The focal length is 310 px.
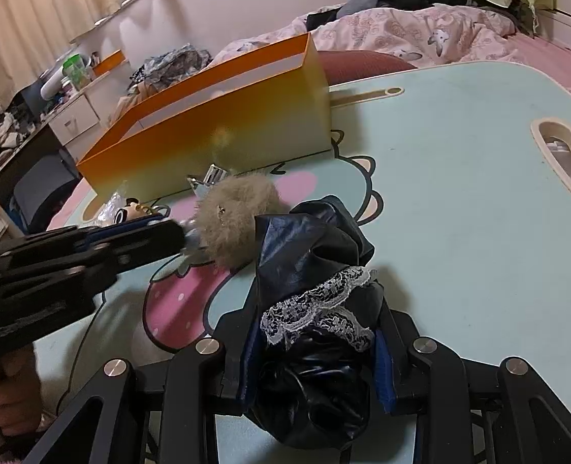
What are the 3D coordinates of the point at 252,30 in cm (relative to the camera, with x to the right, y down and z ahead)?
(-17.5, -93.2, 123.6)

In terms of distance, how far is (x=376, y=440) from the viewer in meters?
0.087

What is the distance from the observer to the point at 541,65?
47.4cm

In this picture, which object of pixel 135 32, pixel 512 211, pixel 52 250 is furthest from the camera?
pixel 135 32

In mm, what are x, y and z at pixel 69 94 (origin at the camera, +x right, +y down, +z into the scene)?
(-1091, -641, 1164)

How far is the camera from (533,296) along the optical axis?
0.311 feet

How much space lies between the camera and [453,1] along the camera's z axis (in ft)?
2.437

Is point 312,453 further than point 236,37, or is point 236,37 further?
point 236,37

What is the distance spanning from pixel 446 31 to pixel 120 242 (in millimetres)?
706

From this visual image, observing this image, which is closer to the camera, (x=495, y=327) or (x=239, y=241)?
(x=495, y=327)

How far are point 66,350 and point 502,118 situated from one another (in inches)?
14.11

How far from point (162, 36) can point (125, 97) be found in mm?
371

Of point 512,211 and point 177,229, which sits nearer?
point 512,211

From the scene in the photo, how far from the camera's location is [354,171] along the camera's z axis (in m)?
0.193

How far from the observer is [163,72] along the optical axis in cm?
127.0

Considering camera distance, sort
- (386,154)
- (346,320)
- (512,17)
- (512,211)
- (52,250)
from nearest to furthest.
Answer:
(346,320), (512,211), (52,250), (386,154), (512,17)

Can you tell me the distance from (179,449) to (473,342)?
0.102 metres

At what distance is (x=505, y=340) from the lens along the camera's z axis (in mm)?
90

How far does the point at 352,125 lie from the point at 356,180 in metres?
0.073

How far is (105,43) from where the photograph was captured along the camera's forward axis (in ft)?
4.277

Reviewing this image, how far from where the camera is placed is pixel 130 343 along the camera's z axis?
0.162 m

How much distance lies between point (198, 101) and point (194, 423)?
0.334 meters

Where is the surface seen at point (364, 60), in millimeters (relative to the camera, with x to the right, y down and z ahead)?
(91, -202, 321)
